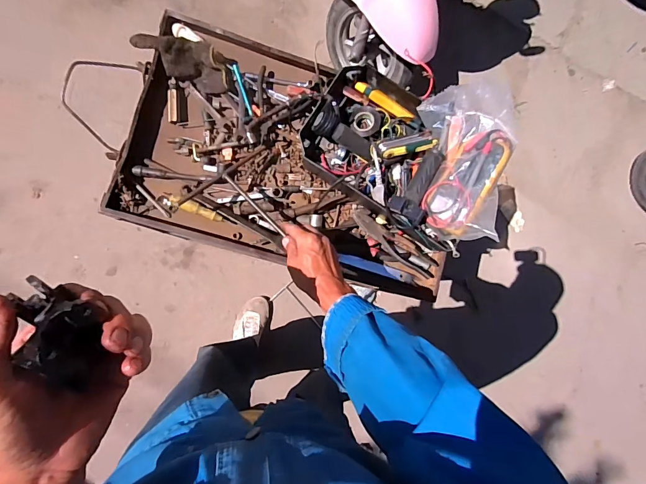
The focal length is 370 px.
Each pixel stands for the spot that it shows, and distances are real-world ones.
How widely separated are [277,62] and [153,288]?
0.951 meters

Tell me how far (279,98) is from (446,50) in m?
1.086

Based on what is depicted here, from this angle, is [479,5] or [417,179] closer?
[417,179]

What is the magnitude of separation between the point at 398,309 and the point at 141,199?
0.985 meters

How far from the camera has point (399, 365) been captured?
1.338ft

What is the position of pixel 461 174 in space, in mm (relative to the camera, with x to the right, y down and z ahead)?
(237, -116, 629)

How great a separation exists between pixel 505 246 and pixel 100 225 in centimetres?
150.2

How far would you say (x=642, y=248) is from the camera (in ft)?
4.781

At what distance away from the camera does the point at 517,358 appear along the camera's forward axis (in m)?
1.486

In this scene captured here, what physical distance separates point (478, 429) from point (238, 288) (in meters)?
1.079

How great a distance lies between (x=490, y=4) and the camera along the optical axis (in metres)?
1.467

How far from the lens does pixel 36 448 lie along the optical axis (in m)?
0.246

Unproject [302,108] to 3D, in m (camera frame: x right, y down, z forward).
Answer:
(-0.041, -0.264, 0.730)

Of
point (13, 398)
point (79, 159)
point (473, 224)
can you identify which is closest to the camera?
point (13, 398)

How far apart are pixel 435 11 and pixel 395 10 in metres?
0.112

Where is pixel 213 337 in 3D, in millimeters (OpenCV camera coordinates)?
(-391, 342, 1314)

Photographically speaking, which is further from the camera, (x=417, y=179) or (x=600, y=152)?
(x=600, y=152)

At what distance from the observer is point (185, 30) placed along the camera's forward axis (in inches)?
27.11

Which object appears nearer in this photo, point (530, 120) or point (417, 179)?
point (417, 179)

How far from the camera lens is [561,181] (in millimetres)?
1468

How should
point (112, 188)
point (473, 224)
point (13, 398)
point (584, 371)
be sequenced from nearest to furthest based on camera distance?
point (13, 398)
point (473, 224)
point (112, 188)
point (584, 371)

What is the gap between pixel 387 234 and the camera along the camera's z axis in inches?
28.42

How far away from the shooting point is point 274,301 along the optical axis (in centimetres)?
135.5
